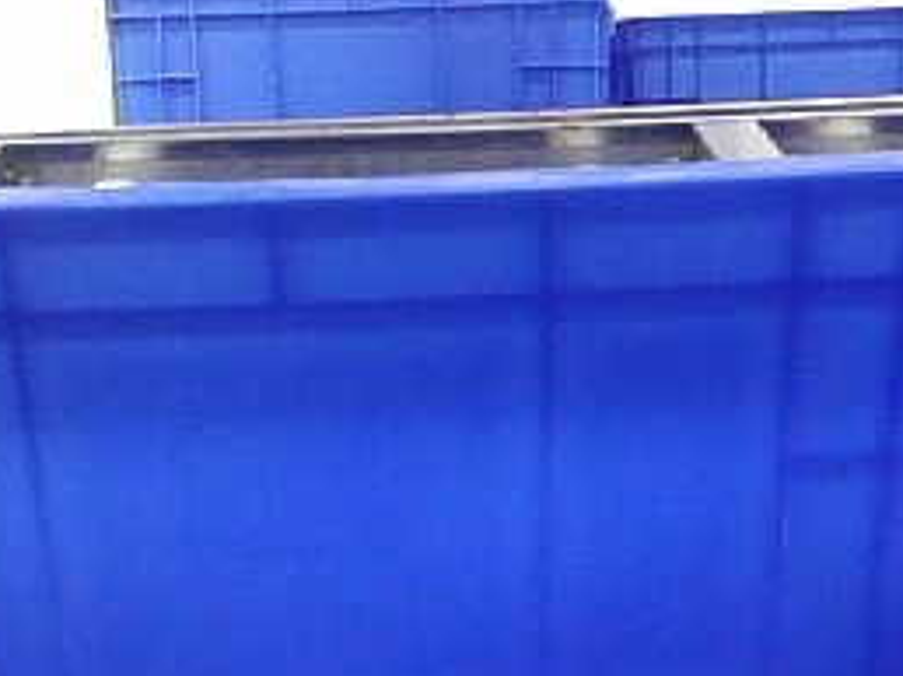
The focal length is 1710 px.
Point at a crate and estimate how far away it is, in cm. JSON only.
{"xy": [425, 40], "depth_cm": 117.1}
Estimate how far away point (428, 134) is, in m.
0.96
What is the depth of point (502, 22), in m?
1.17
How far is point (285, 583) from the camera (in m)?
0.46
